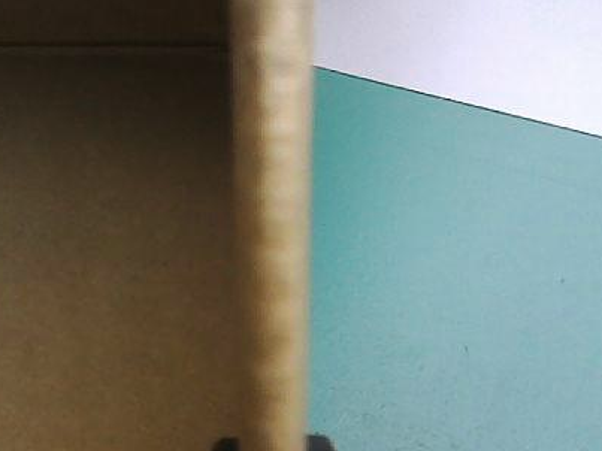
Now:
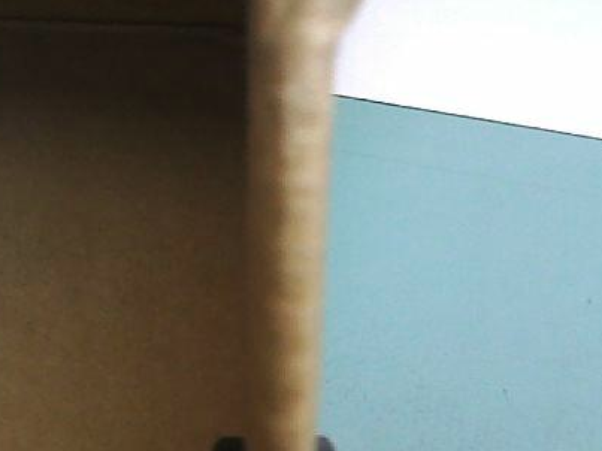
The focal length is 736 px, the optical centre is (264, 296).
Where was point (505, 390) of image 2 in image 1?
[466, 348]
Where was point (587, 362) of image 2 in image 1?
[548, 332]
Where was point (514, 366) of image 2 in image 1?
[479, 328]
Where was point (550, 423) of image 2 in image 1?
[502, 380]
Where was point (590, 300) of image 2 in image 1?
[563, 279]
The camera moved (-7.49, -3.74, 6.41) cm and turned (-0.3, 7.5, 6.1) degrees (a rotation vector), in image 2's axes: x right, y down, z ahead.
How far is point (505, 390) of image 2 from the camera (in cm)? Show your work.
Match in image 1: (466, 348)
Lens distortion: small
Corrected for the turn = (466, 348) rotated by (0.3, -7.5, -6.1) degrees = (370, 327)
Parallax in x = 370 - 505 = -135 px
Pixels from centre = 370 - 264 = 106 px
Depth = (focal length × move right - pixels from centre × move ahead) / parallax = (736 × (-7.49) - 106 × 6.41) / (-135) = (-5512.64 - 679.46) / (-135) = -6192.1 / (-135) = 45.9 cm
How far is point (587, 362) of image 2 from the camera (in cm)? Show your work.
Match in image 1: (548, 332)
Lens distortion: small
Corrected for the turn = (548, 332) rotated by (0.3, -7.5, -6.1) degrees = (444, 303)
Parallax in x = 444 - 587 = -143 px
Pixels from centre = 444 - 264 = 180 px
Depth = (focal length × move right - pixels from centre × move ahead) / parallax = (736 × (-7.49) - 180 × 6.41) / (-143) = (-5512.64 - 1153.8) / (-143) = -6666.44 / (-143) = 46.6 cm
